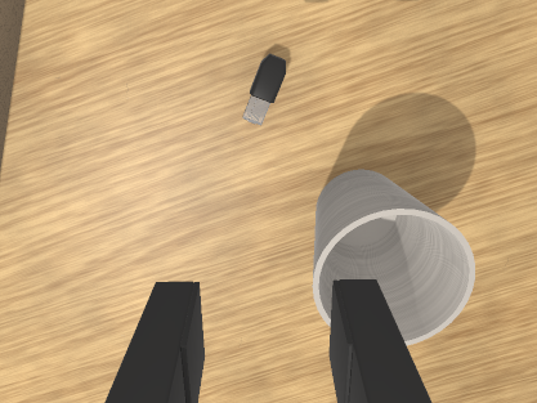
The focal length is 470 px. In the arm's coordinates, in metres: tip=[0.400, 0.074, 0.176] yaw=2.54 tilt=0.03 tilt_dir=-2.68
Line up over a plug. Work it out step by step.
Plug: at (264, 88)
Spot straight below the gripper: (259, 130)
Error right in the image ≈ 0.002 m
Error up in the image ≈ 0.028 m
Image right, in the arm's axes = (cos(yaw), sin(yaw)) = (cos(2.54), sin(2.54)) = (-0.824, 0.566)
Image up, in the arm's axes = (-sin(yaw), cos(yaw)) = (-0.566, -0.824)
Move = error right * image right + error up * image up = 0.002 * (-0.824, 0.566) + 0.028 * (-0.566, -0.824) = (-0.017, -0.022) m
Target = tip + move = (0.400, 0.074) + (-0.017, -0.022) = (0.383, 0.052) m
Distance to move = sqrt((-0.017)^2 + (-0.022)^2) = 0.028 m
Lined up before the move (within 0.02 m)? 0.028 >= 0.02, so no
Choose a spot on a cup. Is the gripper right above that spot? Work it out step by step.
Cup: at (390, 253)
Spot straight below the gripper: (259, 130)
Error right in the image ≈ 0.080 m
Error up in the image ≈ -0.074 m
Image right, in the arm's axes = (cos(yaw), sin(yaw)) = (cos(2.54), sin(2.54)) = (-0.824, 0.566)
Image up, in the arm's axes = (-sin(yaw), cos(yaw)) = (-0.566, -0.824)
Move = error right * image right + error up * image up = 0.080 * (-0.824, 0.566) + (-0.074) * (-0.566, -0.824) = (-0.024, 0.106) m
Target = tip + move = (0.400, 0.074) + (-0.024, 0.106) = (0.376, 0.180) m
Distance to move = sqrt((-0.024)^2 + 0.106^2) = 0.109 m
Lined up (within 0.02 m)? 0.109 >= 0.02, so no
